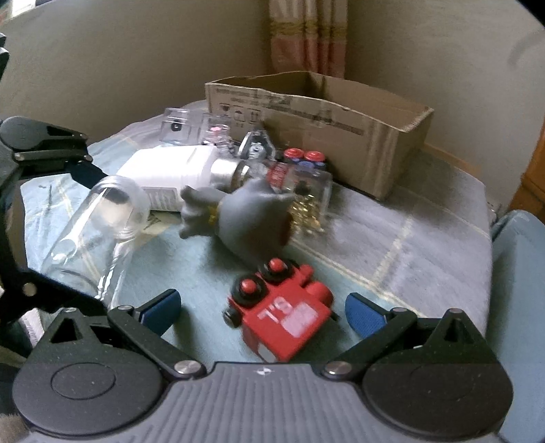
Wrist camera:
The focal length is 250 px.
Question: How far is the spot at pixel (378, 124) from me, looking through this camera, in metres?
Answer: 0.194

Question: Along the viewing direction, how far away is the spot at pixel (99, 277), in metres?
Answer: 0.118

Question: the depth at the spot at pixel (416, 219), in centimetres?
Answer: 22.1

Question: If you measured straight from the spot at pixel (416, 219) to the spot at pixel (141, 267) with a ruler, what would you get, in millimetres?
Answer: 243

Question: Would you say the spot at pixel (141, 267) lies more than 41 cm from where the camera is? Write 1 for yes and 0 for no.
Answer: 0

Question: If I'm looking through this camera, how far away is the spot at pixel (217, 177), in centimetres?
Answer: 19.4

